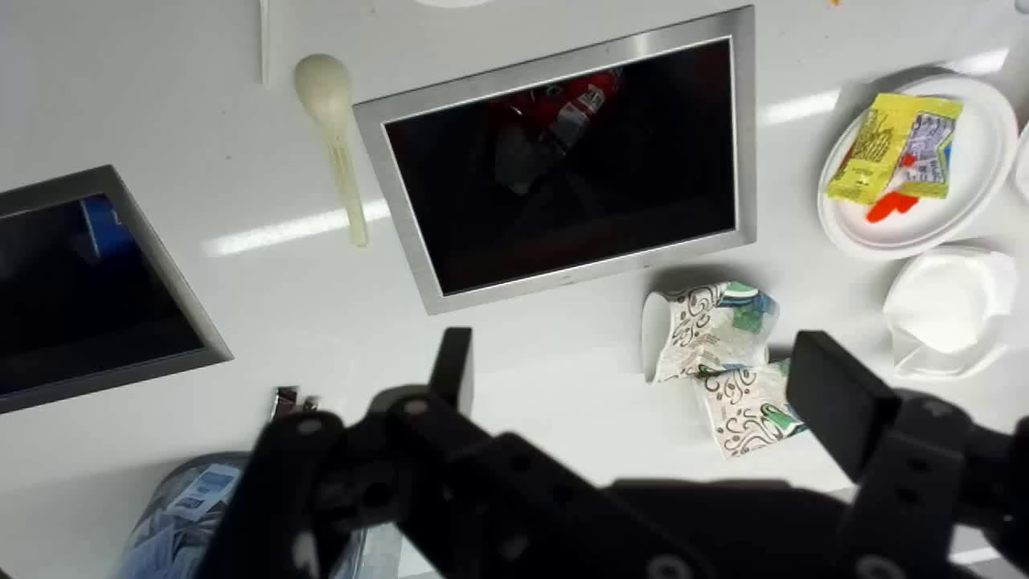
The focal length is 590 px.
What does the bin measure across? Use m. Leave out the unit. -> 0.186
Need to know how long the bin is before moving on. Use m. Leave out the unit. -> 0.288
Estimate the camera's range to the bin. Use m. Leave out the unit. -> 0.448
